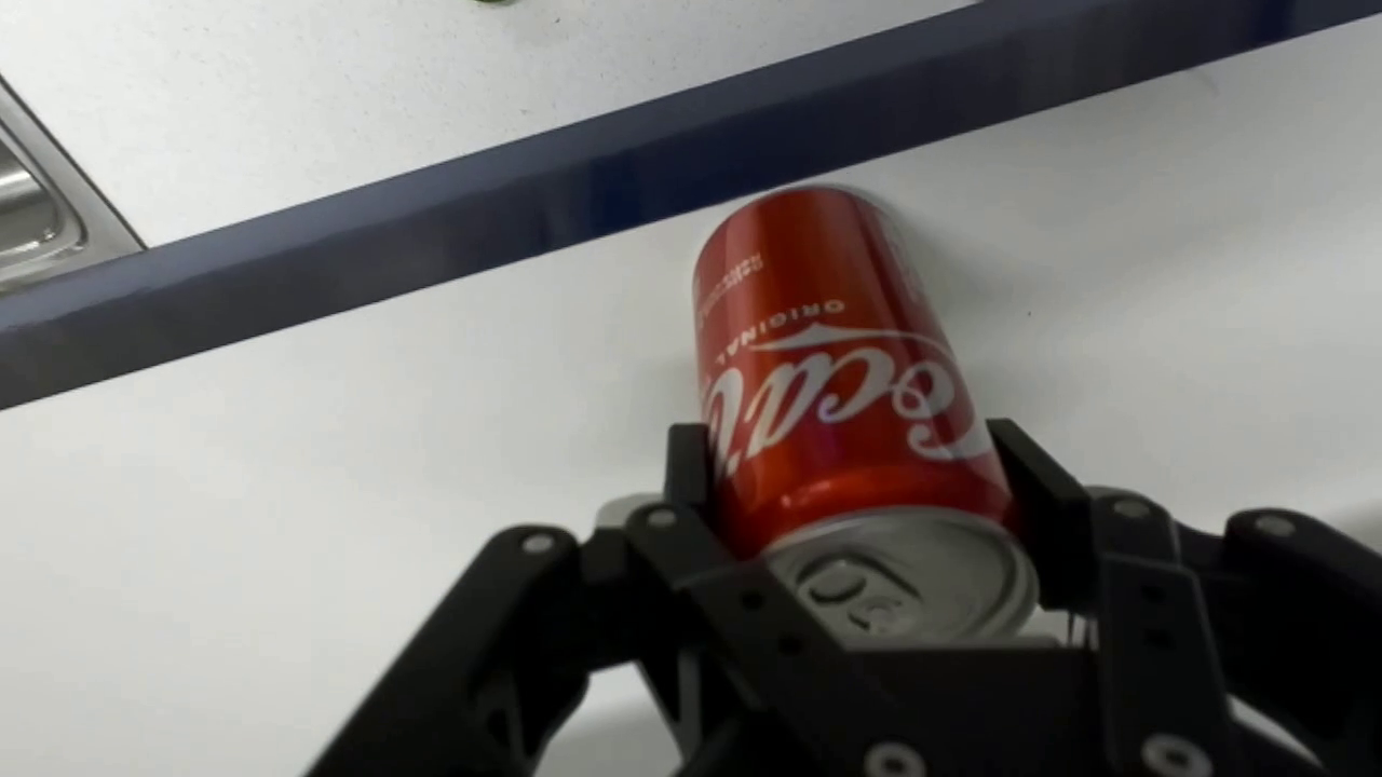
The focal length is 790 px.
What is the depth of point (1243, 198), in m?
0.216
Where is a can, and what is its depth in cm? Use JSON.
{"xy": [861, 484], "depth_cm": 12.4}
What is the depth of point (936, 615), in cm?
13.7
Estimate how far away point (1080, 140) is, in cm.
19.9
